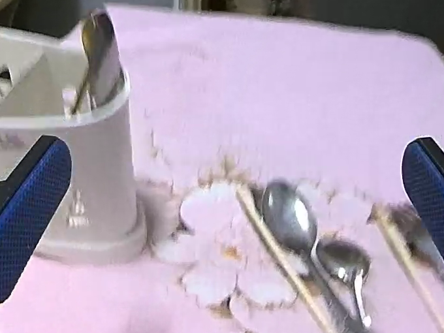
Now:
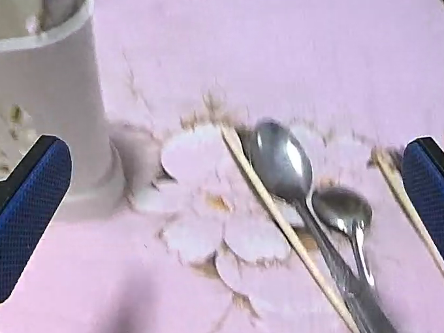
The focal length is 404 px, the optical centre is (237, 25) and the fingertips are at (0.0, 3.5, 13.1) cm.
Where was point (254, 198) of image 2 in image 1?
[265, 249]
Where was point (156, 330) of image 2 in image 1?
out of view
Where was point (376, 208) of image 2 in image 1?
[374, 259]
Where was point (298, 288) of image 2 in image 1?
[303, 328]
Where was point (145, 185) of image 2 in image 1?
[166, 237]
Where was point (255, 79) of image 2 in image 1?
[267, 139]
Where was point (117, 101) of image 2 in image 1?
[140, 159]
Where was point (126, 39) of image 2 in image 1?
[147, 100]
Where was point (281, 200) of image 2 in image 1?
[289, 251]
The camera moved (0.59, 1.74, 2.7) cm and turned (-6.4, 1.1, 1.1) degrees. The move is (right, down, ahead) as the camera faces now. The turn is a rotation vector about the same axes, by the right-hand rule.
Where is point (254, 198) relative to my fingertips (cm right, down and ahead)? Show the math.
Match in image 1: (265, 249)
Lens distortion: too large to triangulate
Depth by eye ≈ 22.3 cm
Right of the camera ≈ 1.0 cm
Down from the camera ≈ 10.2 cm
From the fingertips = (right, down, depth) - fingertips = (1.0, 10.2, 22.3) - (0.0, 3.5, 13.1) = (1.0, 6.7, 9.2) cm
Between the fingers? no
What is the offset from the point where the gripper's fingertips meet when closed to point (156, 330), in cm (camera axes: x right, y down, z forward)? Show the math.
Match in image 1: out of view, so can't triangulate
Depth by eye ≈ 15.0 cm
Right of the camera ≈ -3.9 cm
Down from the camera ≈ 14.6 cm
From the fingertips = (right, down, depth) - fingertips = (-3.9, 14.6, 15.0) - (0.0, 3.5, 13.1) = (-3.9, 11.1, 1.9) cm
Between the fingers? no
